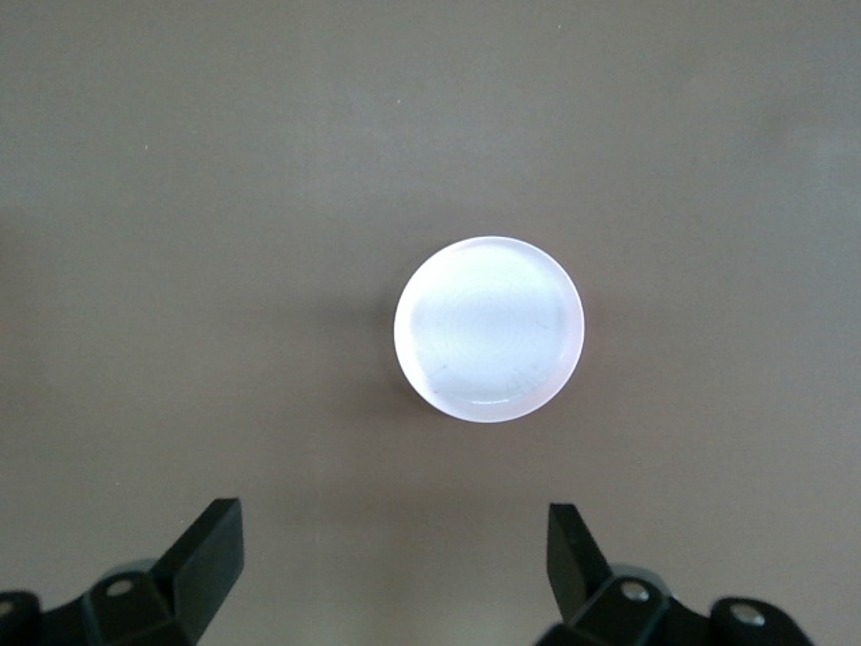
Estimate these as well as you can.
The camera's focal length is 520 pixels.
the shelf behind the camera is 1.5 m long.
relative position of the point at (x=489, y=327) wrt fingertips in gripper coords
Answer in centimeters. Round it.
7 right; 2 up; 36 forward
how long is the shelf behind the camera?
1.5 m
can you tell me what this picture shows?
a round white dish-like object sits on a plain greyish-brown surface, with two black gripper fingers at the bottom of the frame.
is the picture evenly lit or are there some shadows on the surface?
some soft shadows
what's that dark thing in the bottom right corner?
it's a black gripper finger with metal screws in it.
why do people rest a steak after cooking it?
resting helps the meat hold on to its juices when you cut it.
